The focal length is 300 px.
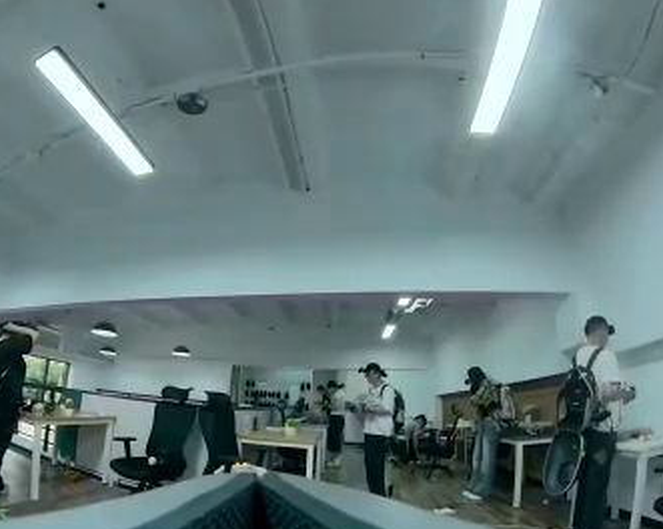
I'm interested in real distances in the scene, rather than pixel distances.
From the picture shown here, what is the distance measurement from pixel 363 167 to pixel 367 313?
280.4cm

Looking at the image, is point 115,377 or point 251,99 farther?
point 115,377

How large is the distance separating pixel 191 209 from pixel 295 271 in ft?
5.238

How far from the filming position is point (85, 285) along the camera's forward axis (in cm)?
317.1

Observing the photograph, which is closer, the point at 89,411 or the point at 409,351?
the point at 89,411

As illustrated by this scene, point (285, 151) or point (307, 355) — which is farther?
point (307, 355)

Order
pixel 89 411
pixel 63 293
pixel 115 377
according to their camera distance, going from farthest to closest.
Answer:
pixel 115 377
pixel 63 293
pixel 89 411

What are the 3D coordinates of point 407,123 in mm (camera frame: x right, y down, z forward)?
(725, -1309, 2827)

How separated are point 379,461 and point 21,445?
504.8 centimetres

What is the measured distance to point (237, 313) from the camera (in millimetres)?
5119

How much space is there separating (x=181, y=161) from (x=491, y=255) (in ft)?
11.215

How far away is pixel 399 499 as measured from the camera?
2.902 meters

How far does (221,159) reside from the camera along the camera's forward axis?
10.442 feet

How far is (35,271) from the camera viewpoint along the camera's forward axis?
11.005ft

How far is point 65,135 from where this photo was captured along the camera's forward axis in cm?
251.0

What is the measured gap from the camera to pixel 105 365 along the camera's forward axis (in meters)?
4.432

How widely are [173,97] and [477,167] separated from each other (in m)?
2.681

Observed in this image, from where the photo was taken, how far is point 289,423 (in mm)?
2913

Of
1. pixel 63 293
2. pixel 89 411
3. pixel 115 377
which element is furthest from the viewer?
pixel 115 377

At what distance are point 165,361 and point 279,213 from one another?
11.044 ft

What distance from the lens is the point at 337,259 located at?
3099 mm

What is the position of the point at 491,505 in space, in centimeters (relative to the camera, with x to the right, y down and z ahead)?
(189.3, 246.0, 256.5)

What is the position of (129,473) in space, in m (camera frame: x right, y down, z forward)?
(-1.499, 1.567, 1.601)
